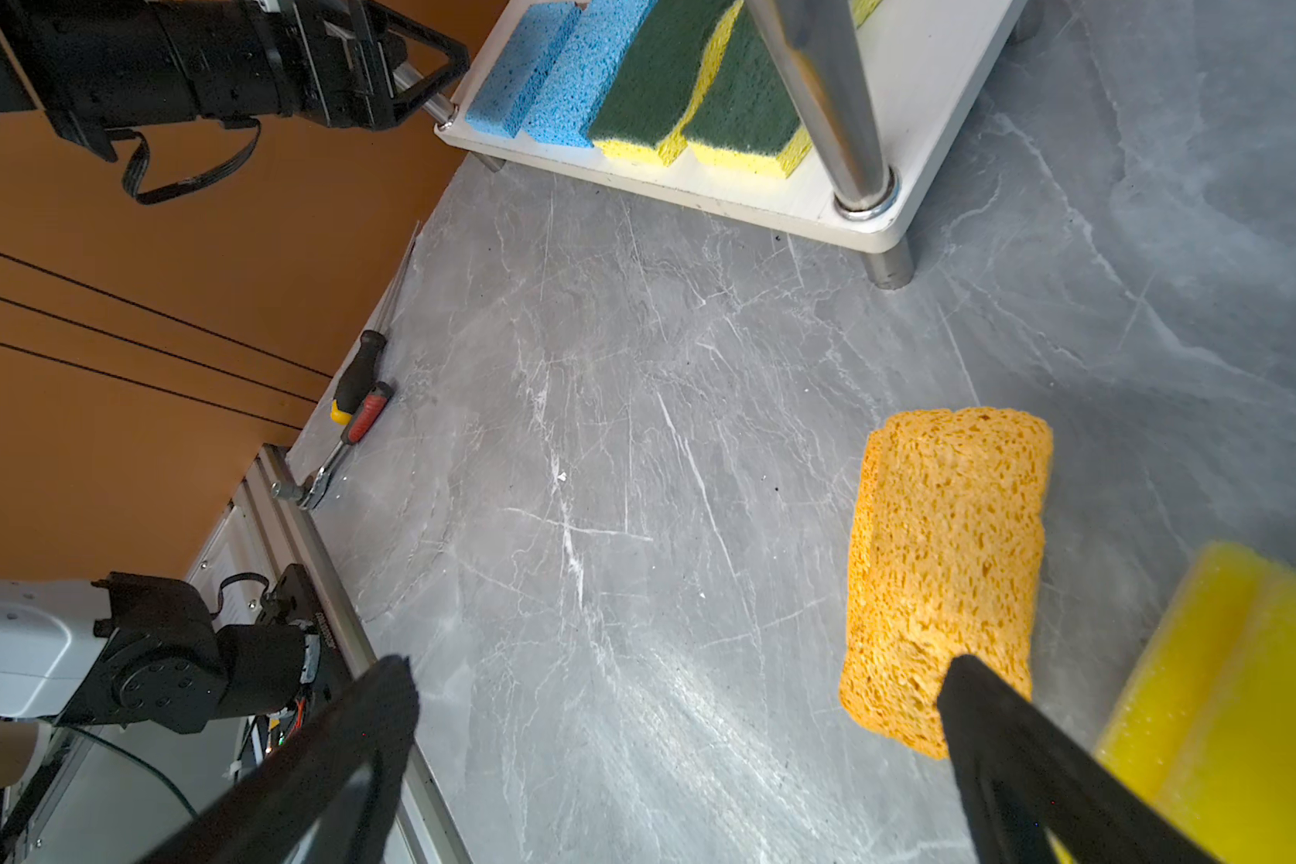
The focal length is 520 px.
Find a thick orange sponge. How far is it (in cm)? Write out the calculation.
Location: (948, 563)
Edge pixels: (848, 573), (1037, 590)
Size in pixels = √((1037 − 848)² + (590 − 573)²) = 190 px
Physical size ≈ 7.1 cm
Distance from the camera = focal length × physical size / size in pixels = 520 × 7.1 / 190 = 19.4 cm
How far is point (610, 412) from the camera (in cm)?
36.8
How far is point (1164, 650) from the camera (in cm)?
16.3
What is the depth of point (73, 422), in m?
0.524
